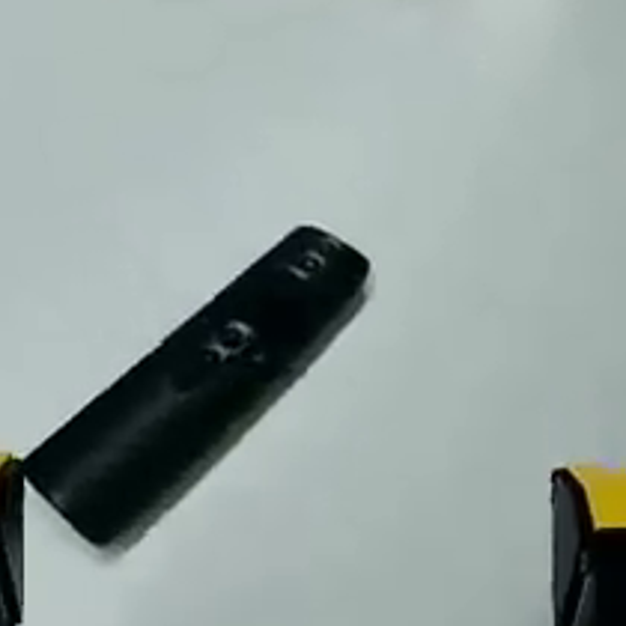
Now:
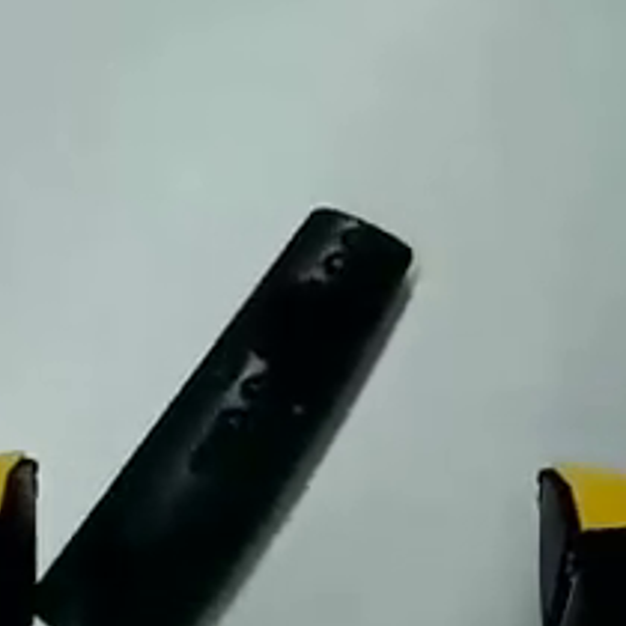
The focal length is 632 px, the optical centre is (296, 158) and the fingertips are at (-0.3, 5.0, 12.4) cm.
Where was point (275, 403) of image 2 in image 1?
[243, 353]
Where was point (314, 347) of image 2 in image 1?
[282, 319]
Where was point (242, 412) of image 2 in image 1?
[218, 354]
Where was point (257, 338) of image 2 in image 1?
[240, 306]
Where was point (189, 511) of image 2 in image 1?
[164, 417]
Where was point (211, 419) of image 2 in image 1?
[194, 355]
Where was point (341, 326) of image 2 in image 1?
[305, 310]
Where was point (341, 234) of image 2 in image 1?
[316, 244]
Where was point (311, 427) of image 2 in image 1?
[269, 377]
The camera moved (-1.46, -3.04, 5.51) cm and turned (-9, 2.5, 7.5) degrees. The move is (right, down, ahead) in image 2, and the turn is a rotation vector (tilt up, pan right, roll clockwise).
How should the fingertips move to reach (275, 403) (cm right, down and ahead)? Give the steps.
Same point in image 1: (243, 353)
Lens distortion: significant, but it mostly cancels in the depth
With the camera's turn undone = (243, 353) rotated by (9, -2.5, -7.5) degrees = (236, 256)
Parallax in y = 256 - 403 = -147 px
Pixels from centre = 256 - 158 = 98 px
Depth = (focal length · move down - pixels from centre · move ahead) / parallax = (632 · (-3.04) - 98 · 5.51) / (-147) = (-1921.28 - 539.98) / (-147) = -2461.26 / (-147) = 16.7 cm
Right of the camera ≈ -0.6 cm
Down from the camera ≈ 6.8 cm
Offset = (right, down, depth) - fingertips = (-0.6, 6.8, 16.7) - (-0.3, 5.0, 12.4) = (-0.3, 1.8, 4.3) cm
Between the fingers? no
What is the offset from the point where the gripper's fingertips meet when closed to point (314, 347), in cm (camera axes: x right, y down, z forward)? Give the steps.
Same point in image 1: (282, 319)
Lens distortion: small
With the camera's turn undone = (282, 319) rotated by (9, -2.5, -7.5) degrees = (269, 219)
Parallax in y = 219 - 347 = -128 px
Pixels from centre = 219 - 158 = 61 px
Depth = (focal length · move down - pixels from centre · move ahead) / parallax = (632 · (-3.04) - 61 · 5.51) / (-128) = (-1921.28 - 336.11) / (-128) = -2257.39 / (-128) = 17.6 cm
Right of the camera ≈ 0.5 cm
Down from the camera ≈ 5.5 cm
Offset = (right, down, depth) - fingertips = (0.5, 5.5, 17.6) - (-0.3, 5.0, 12.4) = (0.8, 0.5, 5.2) cm
Between the fingers? no
